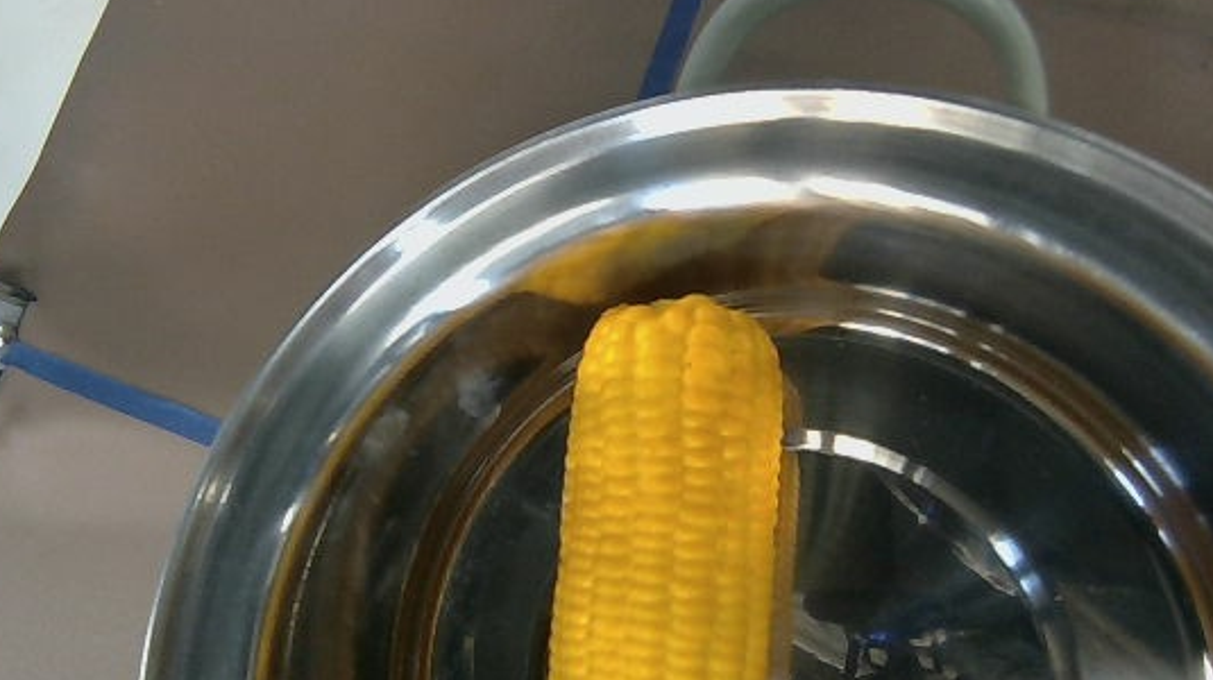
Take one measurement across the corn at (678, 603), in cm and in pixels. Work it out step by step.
Physical size ~ 4.6 cm
Endpoints: (557, 596), (772, 609)
Apparent size = sqrt((772 - 557)**2 + (609 - 596)**2) = 215 px
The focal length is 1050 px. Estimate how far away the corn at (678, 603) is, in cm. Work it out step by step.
Distance = focal length * physical size / apparent size = 1050 * 4.6 / 215 = 22.5 cm
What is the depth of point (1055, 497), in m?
0.242
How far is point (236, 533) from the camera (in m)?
0.219
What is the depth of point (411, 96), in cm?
37.8
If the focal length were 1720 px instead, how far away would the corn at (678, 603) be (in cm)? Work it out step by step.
Distance = focal length * physical size / apparent size = 1720 * 4.6 / 215 = 36.8 cm
